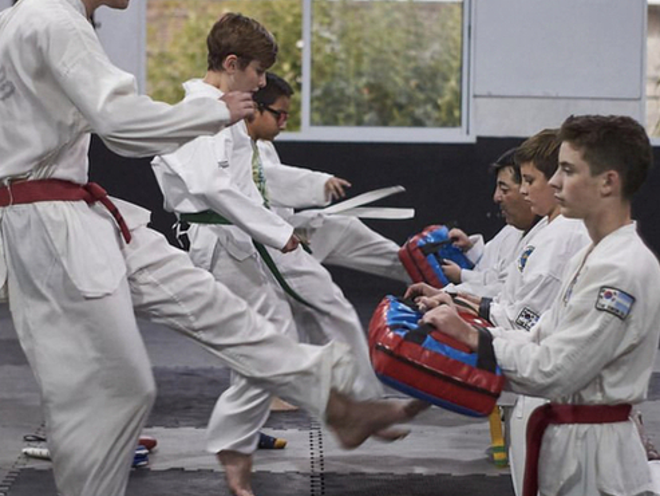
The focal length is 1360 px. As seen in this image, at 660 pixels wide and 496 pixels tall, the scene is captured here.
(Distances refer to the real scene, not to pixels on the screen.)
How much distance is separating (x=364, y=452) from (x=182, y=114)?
2651 millimetres

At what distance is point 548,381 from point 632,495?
345mm

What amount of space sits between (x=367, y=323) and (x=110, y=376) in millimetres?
5666

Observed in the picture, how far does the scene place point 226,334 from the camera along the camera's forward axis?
3.46m

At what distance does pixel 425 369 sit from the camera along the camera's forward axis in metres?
3.05

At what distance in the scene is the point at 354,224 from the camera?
5.93 metres

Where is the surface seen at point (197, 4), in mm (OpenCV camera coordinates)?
(-1041, -1909, 10691)

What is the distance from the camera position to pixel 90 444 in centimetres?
327

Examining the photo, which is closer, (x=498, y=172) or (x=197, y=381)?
(x=498, y=172)

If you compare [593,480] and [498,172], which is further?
[498,172]

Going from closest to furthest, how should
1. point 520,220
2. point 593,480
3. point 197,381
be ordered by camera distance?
point 593,480 → point 520,220 → point 197,381

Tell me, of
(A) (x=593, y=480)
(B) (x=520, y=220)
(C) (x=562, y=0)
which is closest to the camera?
(A) (x=593, y=480)

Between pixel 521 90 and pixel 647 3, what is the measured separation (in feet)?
4.15

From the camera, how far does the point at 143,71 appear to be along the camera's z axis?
416 inches

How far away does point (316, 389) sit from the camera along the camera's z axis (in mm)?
3363

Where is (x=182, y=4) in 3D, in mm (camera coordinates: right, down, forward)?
(-1157, -1909, 10691)

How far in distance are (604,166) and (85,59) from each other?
1.23 metres

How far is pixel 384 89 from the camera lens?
10.7 metres

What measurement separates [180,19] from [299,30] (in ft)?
3.09

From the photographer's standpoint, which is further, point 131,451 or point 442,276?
point 442,276

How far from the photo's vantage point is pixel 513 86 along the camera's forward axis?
407 inches

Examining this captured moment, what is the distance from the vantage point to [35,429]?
589 centimetres

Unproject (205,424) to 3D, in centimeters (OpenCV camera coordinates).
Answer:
(-56, 79, 606)
